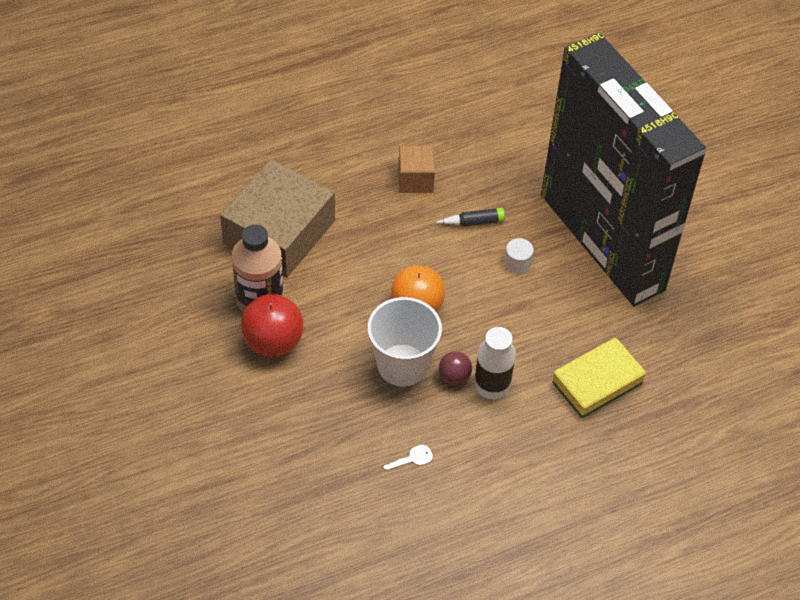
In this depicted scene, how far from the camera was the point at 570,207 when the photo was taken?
197.9 centimetres

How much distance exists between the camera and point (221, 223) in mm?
1946

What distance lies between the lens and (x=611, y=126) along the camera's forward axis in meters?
1.800

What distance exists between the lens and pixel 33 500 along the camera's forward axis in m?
1.767

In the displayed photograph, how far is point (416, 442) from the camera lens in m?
1.824

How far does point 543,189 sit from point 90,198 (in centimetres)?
58.0

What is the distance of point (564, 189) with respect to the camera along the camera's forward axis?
1.973 m

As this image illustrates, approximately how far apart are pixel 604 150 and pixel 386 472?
17.75 inches

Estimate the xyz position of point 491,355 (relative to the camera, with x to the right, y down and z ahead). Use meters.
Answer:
(0.104, 0.063, 1.799)

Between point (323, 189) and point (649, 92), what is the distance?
0.428 m

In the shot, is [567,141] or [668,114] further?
[567,141]

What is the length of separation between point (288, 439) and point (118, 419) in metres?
0.199

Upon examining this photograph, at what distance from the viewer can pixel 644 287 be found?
191.7 centimetres

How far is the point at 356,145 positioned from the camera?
2.081 metres

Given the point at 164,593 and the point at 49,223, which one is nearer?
the point at 164,593

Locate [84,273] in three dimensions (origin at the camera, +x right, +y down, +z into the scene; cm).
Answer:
(-38.9, -3.3, 194.9)

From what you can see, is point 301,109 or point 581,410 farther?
point 301,109

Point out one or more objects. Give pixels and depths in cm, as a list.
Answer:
- cylinder [518,256]: 194.4 cm
- cup [404,338]: 188.9 cm
